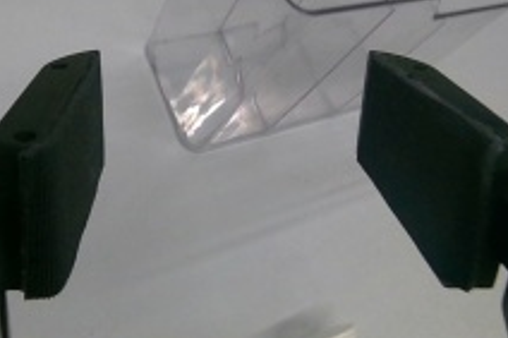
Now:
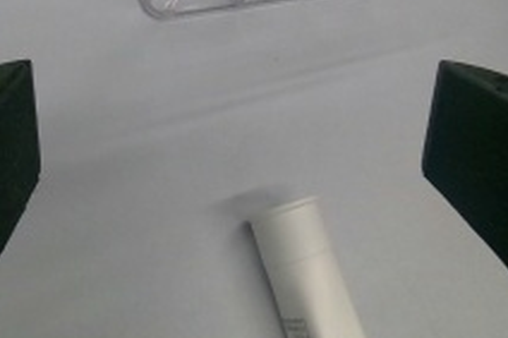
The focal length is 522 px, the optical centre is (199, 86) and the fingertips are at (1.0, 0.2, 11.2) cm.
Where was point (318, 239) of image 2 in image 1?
out of view
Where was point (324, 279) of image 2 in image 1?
out of view
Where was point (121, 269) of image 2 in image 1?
out of view
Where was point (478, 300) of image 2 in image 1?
out of view
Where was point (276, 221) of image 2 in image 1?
out of view
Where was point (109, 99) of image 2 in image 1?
[153, 234]
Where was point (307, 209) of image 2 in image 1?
out of view
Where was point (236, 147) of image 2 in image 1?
[274, 273]
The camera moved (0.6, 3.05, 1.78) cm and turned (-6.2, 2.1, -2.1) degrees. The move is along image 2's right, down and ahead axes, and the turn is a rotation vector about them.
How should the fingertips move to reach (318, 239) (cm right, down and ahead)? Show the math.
In image 1: out of view, so can't triangulate
Depth by eye ≈ 17.7 cm
Right of the camera = (x - centre x) · depth / focal length = (318 - 199) · 17.7 / 522 = 4.0 cm
Down from the camera = (y - centre y) · depth / focal length = (239 - 86) · 17.7 / 522 = 5.2 cm
Offset = (right, down, depth) - fingertips = (4.0, 5.2, 17.7) - (1.0, 0.2, 11.2) = (3.0, 5.0, 6.5) cm
Between the fingers? no
